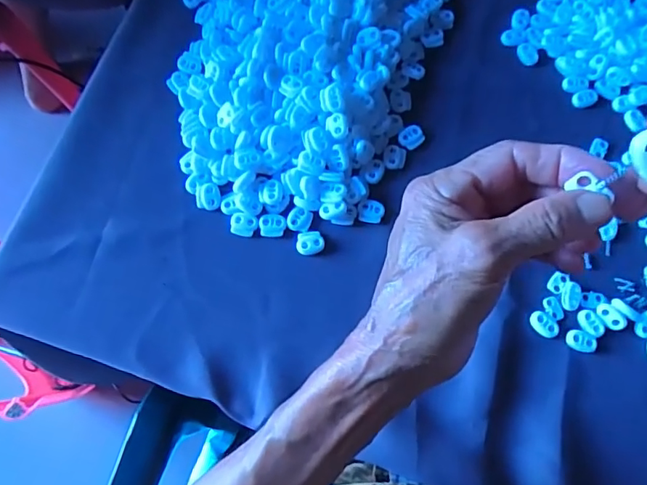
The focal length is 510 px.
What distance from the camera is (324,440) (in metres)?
0.24

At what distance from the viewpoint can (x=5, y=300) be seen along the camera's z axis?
0.40 m

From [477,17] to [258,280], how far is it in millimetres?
318

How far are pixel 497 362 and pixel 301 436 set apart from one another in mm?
203

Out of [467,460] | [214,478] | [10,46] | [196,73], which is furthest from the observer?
[10,46]

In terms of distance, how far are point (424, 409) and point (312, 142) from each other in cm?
22.2

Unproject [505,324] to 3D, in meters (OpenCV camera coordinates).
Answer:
(0.140, 0.063, 0.393)

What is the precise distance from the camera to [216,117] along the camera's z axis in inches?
16.62

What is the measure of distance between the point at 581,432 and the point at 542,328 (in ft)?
0.25

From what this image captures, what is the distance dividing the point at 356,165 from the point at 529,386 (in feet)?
0.71

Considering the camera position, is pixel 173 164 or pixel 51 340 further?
pixel 173 164

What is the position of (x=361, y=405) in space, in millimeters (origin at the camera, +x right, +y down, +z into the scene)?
(17, 73, 228)

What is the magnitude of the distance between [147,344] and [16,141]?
74.2cm

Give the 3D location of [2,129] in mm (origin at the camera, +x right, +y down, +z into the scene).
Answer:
(-573, -202, 887)

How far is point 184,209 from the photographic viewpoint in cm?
41.1

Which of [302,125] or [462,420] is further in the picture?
[302,125]

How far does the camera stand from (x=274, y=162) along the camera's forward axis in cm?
41.3

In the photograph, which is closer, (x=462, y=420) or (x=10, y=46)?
(x=462, y=420)

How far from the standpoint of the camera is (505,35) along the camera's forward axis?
1.542ft

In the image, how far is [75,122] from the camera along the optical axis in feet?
1.38

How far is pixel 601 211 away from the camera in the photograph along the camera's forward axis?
0.20 meters

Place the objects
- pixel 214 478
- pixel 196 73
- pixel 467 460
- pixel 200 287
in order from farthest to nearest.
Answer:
pixel 196 73
pixel 200 287
pixel 467 460
pixel 214 478

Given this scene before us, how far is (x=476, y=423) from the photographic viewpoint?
0.37 metres
